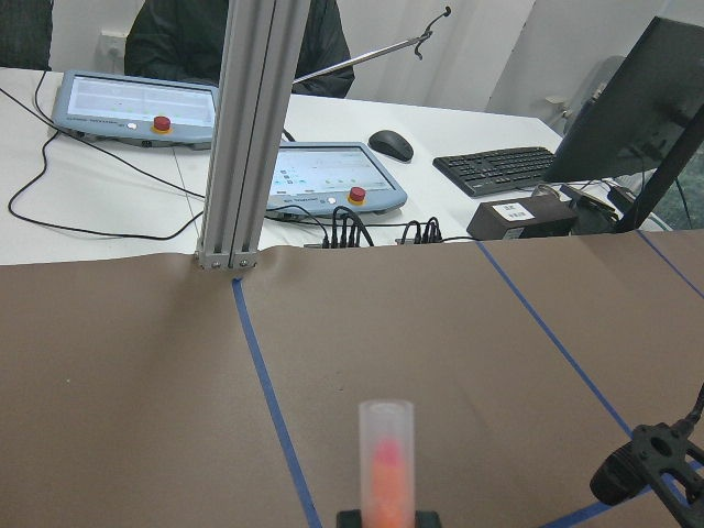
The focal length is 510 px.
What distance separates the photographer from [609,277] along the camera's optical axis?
83.9cm

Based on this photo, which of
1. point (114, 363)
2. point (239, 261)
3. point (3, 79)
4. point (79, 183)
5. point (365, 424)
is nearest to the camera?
point (365, 424)

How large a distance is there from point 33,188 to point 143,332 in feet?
1.387

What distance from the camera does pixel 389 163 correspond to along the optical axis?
45.13 inches

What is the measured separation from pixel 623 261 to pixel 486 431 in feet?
1.707

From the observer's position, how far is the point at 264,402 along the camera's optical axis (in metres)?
0.489

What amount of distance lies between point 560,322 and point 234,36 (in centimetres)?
55.4

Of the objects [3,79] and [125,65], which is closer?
[3,79]

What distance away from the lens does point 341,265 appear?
67.0 centimetres

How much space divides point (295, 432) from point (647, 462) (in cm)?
28.5

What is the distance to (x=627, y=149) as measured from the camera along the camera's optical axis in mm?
1029

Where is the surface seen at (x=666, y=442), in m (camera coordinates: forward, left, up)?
(0.366, -0.226, -0.127)

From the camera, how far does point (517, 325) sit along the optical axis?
0.683 m

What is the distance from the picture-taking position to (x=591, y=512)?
1.639 ft

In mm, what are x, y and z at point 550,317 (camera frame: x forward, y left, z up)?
(716, -278, -72)

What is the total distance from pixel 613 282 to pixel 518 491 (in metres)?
0.471

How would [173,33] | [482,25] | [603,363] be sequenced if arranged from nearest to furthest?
[603,363] < [173,33] < [482,25]

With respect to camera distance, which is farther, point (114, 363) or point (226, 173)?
point (226, 173)

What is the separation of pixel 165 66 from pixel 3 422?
3.603 feet

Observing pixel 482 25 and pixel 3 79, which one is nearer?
pixel 3 79

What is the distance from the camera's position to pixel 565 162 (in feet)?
3.163

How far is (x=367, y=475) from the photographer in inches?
5.61

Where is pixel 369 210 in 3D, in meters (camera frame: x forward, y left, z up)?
(0.931, -0.031, 0.101)
